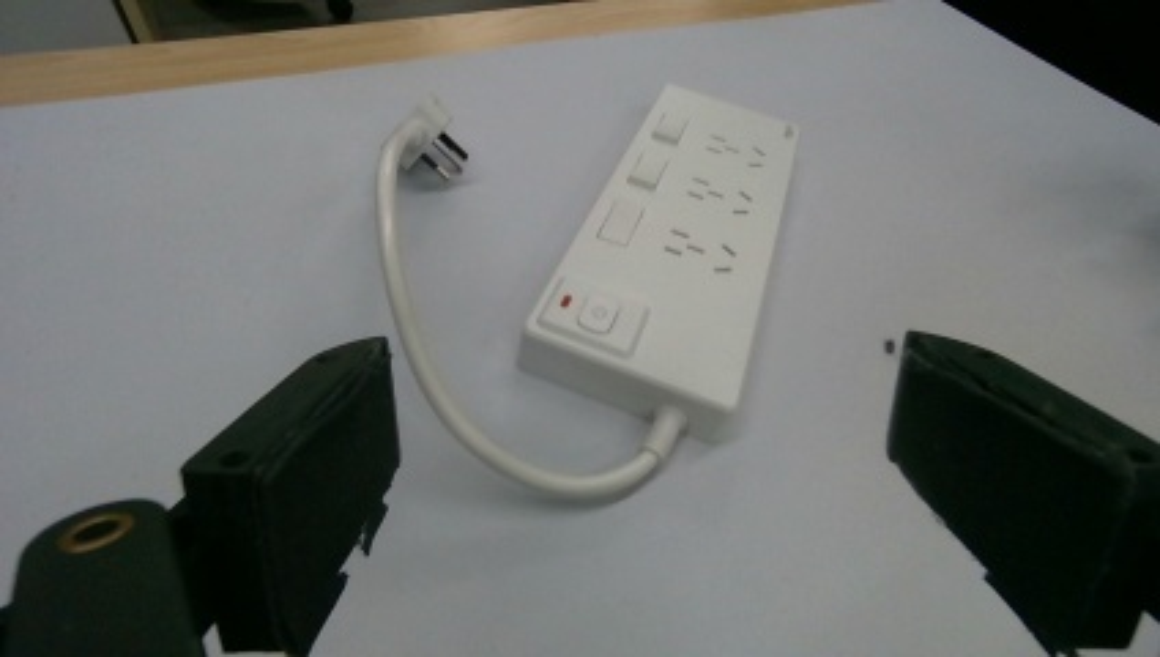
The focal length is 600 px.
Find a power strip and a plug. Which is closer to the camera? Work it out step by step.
Power strip: at (641, 321), depth: about 23.3 cm
Plug: at (433, 149), depth: about 29.5 cm
Comparison: 23.3 < 29.5
Answer: power strip
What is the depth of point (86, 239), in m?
0.254
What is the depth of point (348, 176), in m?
0.302
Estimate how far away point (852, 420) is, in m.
0.251
